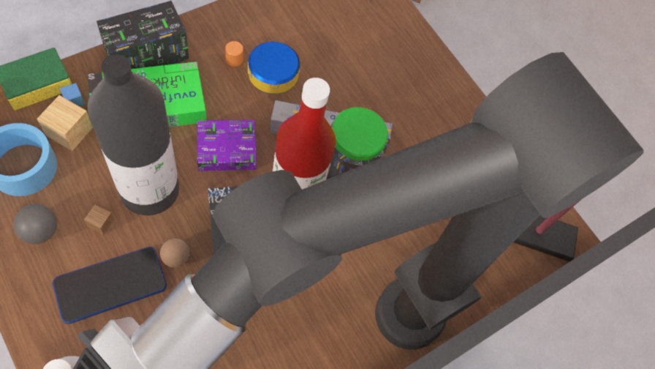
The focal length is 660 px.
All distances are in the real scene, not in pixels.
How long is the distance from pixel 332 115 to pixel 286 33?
0.672 ft

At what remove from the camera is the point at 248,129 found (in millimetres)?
1019

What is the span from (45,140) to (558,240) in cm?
77.9

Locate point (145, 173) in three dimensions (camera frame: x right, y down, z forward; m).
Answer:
(-0.235, -0.015, 0.847)

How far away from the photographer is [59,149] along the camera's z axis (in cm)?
99.4

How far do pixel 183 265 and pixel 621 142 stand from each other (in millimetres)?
679

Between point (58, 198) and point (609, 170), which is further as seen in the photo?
point (58, 198)

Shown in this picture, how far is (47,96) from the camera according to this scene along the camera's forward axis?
3.351 ft

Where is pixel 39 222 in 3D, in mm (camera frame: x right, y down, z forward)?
(-388, 52, 889)

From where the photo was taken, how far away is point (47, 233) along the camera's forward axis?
2.953ft

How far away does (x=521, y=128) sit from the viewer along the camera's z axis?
0.415 meters

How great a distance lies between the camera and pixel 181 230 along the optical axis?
96.4cm

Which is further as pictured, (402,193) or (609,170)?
(402,193)

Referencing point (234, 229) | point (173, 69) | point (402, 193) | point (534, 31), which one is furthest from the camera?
point (534, 31)

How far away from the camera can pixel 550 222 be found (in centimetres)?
97.9

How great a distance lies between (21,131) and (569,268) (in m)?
0.768

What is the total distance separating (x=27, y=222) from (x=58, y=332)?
153 mm

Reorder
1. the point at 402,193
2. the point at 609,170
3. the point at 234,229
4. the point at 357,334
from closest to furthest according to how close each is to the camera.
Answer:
1. the point at 609,170
2. the point at 402,193
3. the point at 234,229
4. the point at 357,334

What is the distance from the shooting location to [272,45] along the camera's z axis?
1.083m

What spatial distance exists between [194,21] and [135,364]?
2.421ft

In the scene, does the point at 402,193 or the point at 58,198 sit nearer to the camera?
the point at 402,193

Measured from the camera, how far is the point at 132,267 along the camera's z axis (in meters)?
0.922

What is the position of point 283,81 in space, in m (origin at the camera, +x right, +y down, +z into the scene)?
(-0.071, -0.165, 1.057)
